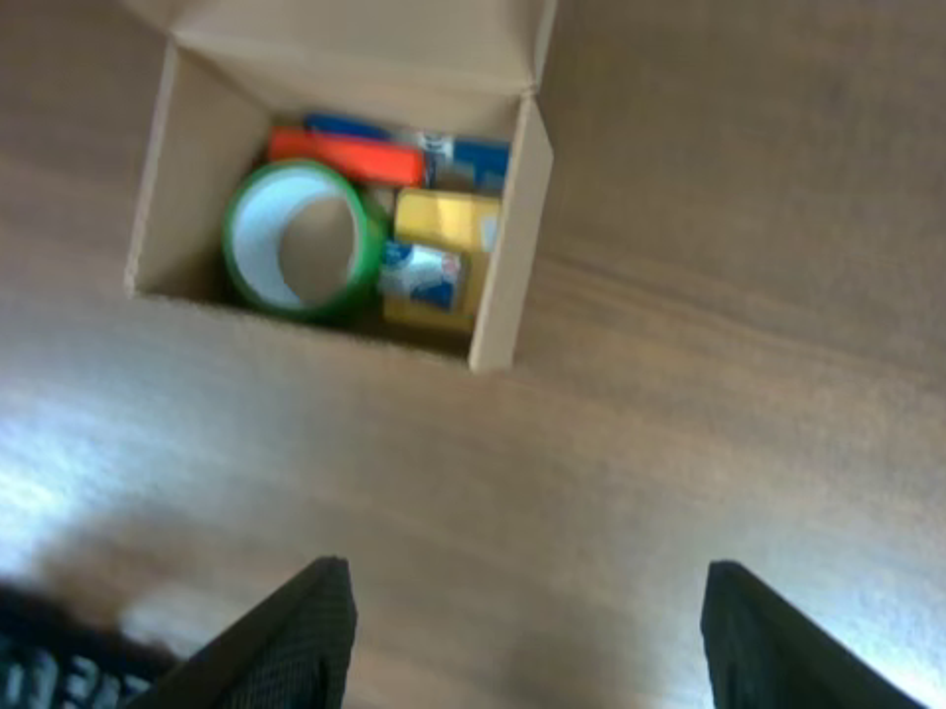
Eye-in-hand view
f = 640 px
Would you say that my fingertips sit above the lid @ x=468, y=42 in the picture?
no
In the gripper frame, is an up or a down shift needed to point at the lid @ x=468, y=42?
up
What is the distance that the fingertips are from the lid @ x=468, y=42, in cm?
27.8 centimeters
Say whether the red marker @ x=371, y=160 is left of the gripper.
yes
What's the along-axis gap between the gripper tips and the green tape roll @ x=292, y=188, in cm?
32.3 centimeters
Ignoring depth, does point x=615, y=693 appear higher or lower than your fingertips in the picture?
lower
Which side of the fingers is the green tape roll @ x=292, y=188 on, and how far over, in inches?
left: 5.8 inches
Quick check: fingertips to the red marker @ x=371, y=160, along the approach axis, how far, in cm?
31.6 centimeters
